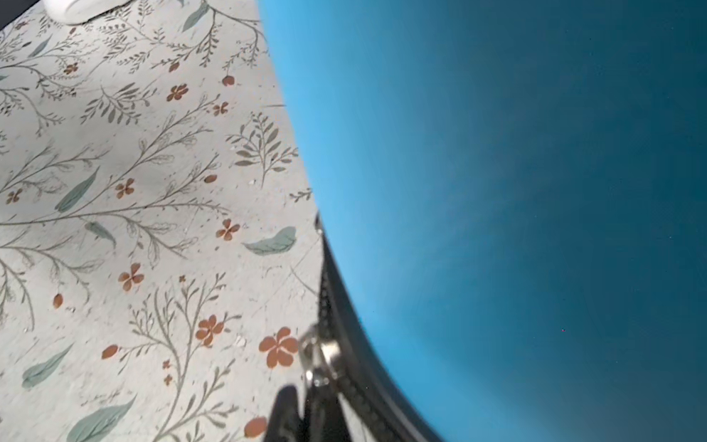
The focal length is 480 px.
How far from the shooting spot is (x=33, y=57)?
394 millimetres

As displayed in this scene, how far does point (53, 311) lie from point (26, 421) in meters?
0.050

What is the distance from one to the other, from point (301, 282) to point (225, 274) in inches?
1.58

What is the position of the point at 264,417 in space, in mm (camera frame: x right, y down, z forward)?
(-36, 70, 199)

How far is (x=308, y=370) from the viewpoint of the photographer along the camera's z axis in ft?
0.349

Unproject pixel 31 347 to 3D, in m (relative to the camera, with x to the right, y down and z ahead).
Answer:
(-0.162, 0.058, 0.237)

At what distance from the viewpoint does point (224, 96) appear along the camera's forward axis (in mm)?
309

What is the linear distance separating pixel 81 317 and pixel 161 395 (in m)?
0.066

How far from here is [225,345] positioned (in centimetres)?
21.8

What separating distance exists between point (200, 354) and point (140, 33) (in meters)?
0.283

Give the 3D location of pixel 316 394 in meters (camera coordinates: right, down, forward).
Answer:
(-0.007, 0.029, 0.092)

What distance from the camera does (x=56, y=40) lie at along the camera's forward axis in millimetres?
403

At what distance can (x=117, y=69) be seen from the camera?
1.166ft

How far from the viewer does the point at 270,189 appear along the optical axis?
259 mm

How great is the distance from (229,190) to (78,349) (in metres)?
0.102

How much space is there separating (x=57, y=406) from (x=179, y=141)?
0.147m

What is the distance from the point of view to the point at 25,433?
214mm

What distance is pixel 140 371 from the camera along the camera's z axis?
0.719ft
